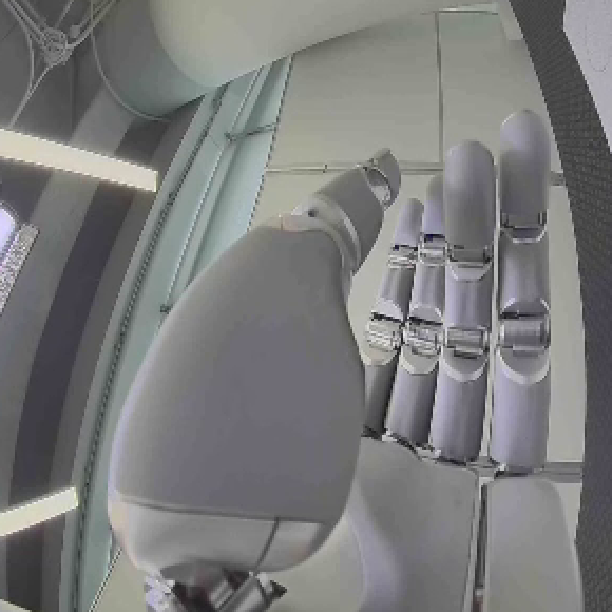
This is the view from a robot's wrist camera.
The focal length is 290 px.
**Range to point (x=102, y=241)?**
1.546 meters or so.

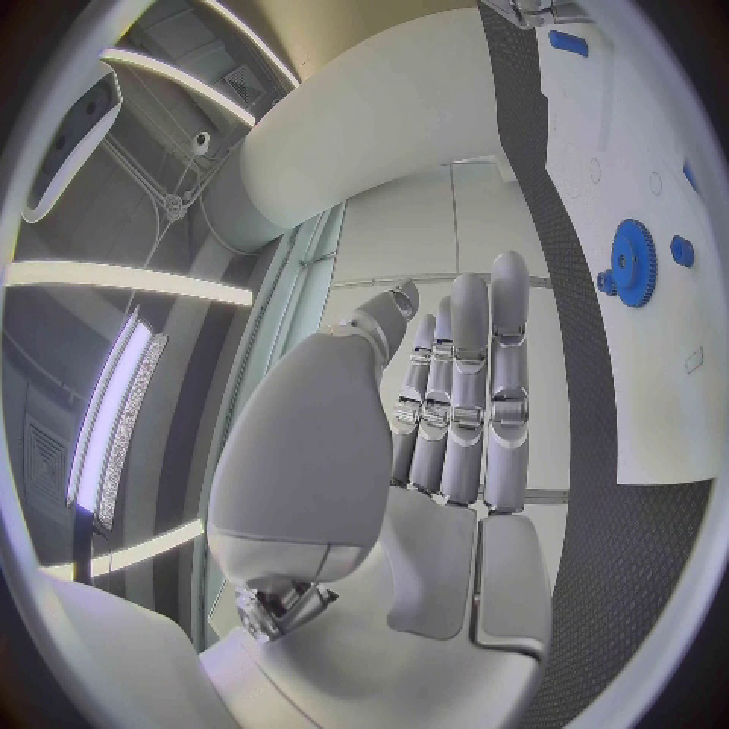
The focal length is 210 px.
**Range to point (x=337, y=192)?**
1.156 meters or so.

